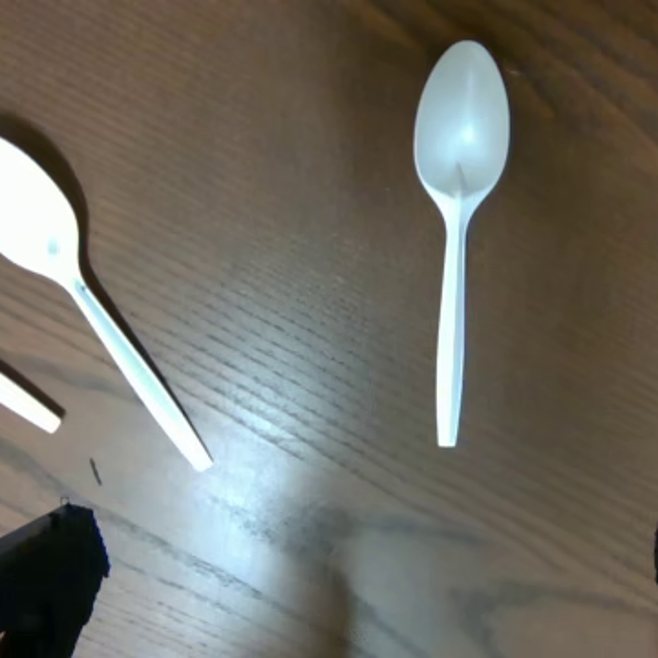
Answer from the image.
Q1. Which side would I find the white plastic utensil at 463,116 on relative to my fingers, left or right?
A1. right

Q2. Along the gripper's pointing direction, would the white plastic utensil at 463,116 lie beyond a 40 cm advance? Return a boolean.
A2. false

